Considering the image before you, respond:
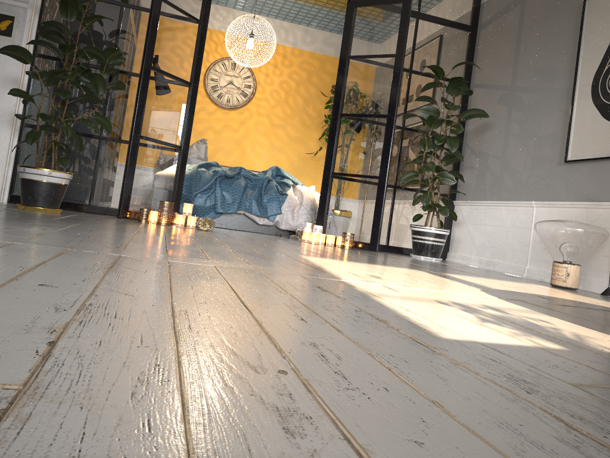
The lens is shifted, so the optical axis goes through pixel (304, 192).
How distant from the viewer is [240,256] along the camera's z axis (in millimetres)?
2362

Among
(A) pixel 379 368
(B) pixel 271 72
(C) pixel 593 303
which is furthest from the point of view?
(B) pixel 271 72

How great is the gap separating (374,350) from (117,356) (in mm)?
435

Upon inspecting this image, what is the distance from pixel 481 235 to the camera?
477 centimetres

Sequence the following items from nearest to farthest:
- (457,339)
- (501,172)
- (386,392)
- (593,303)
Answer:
(386,392)
(457,339)
(593,303)
(501,172)

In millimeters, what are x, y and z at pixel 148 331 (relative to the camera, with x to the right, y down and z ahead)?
(-241, 213, 810)

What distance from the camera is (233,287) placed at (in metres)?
1.40

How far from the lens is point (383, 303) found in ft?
4.95

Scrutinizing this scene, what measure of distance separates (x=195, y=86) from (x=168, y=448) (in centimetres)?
438

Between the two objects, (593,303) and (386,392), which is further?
(593,303)

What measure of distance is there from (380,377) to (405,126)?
459 cm

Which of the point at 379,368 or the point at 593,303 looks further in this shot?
the point at 593,303

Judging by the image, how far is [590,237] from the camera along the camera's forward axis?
126 inches

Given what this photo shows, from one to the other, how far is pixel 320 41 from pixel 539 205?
4589 millimetres

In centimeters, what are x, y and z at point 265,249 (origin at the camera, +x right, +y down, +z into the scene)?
(-23, 33, 304)

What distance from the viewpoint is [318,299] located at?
4.63ft

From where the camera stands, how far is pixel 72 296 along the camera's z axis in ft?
3.27

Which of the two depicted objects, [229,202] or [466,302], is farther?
[229,202]

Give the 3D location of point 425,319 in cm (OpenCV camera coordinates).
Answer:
(30, 32, 132)

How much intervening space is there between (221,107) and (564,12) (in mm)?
4508

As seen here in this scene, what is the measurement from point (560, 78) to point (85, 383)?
431 centimetres

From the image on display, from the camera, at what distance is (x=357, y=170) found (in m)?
4.78

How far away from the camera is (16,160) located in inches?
167
